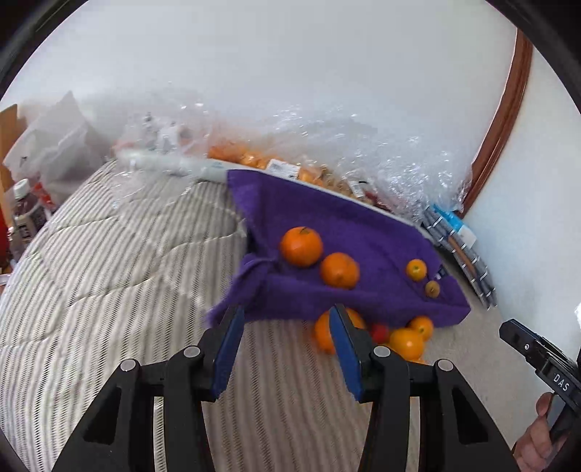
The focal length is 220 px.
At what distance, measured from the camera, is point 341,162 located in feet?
1.424

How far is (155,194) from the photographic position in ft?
0.823

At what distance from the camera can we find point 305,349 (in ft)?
0.556

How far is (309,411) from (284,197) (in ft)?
0.886

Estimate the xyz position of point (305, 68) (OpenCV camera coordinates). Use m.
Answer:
(0.036, -0.370, 0.338)

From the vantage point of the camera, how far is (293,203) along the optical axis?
32.2 centimetres

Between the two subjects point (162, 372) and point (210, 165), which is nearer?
point (162, 372)

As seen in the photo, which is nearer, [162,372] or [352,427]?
[162,372]

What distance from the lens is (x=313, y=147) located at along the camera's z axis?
423 millimetres

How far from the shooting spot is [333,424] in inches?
4.84

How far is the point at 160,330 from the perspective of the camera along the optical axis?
0.137 meters

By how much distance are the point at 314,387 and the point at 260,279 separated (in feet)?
0.301

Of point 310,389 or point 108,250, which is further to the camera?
point 108,250

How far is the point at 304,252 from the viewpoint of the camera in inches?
8.56

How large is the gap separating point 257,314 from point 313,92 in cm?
43.5

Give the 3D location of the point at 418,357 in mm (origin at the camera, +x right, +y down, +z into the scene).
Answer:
(126, 101, 172)

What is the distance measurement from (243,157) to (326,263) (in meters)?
0.276

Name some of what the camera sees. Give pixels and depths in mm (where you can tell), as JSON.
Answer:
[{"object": "small yellow-green fruit", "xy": [432, 288], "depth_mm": 263}, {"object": "bottle", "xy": [25, 210]}]
